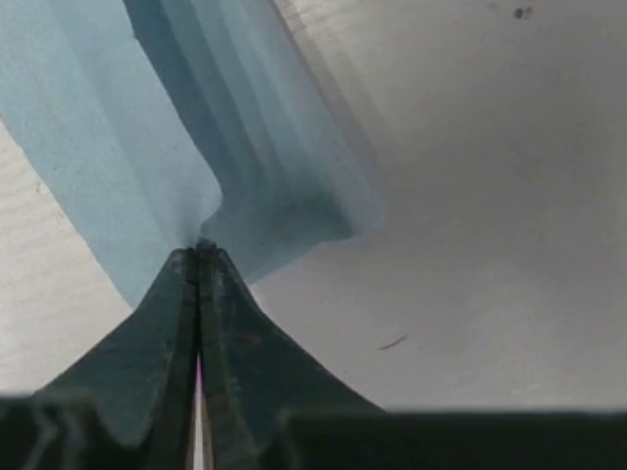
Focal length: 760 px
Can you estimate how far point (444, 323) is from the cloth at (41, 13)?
about 0.108 m

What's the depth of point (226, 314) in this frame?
about 0.106 m

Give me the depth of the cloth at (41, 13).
about 0.154 m

